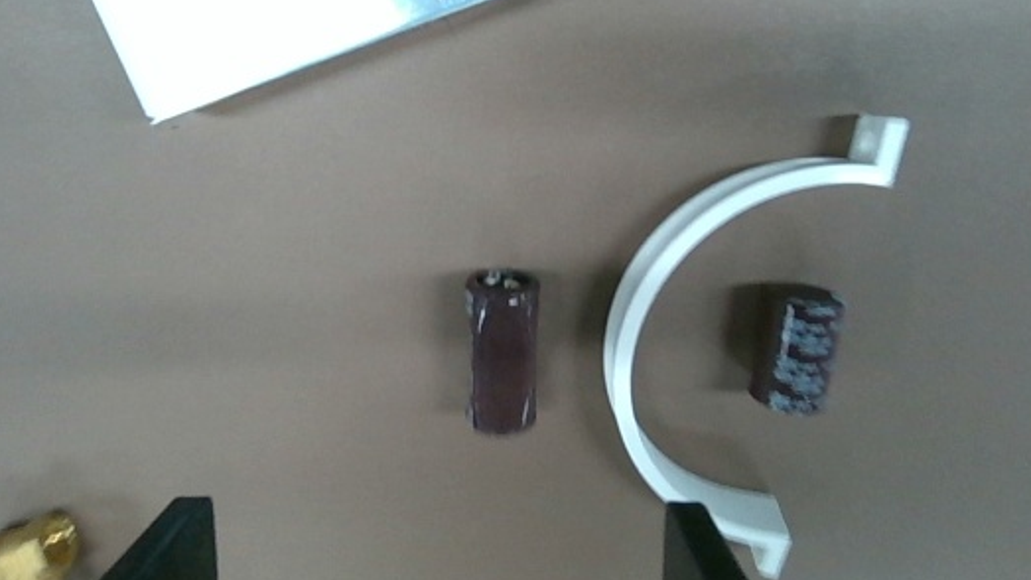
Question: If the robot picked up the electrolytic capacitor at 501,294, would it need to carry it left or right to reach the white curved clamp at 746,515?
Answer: right

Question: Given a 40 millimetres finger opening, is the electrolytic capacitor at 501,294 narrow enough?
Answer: yes

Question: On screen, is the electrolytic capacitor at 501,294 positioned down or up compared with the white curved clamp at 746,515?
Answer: up

